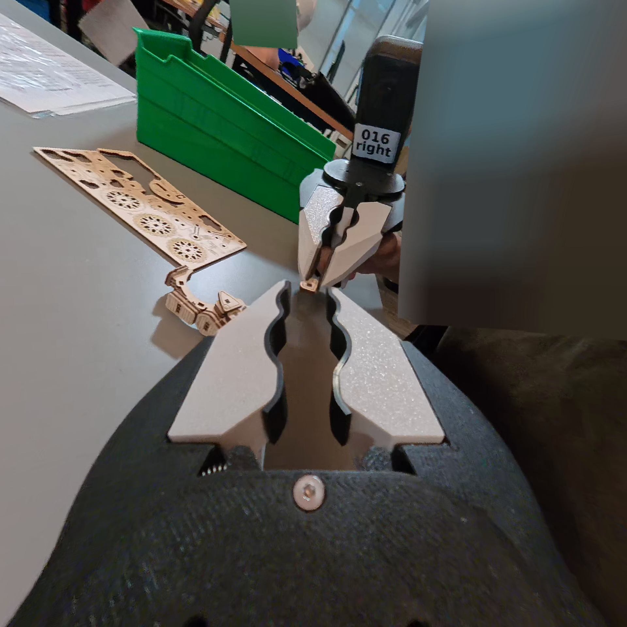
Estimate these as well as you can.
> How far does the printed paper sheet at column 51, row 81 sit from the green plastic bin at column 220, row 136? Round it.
Around 8 in
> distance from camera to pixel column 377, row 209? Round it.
Around 8 in
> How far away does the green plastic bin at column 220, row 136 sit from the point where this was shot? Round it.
Around 13 in
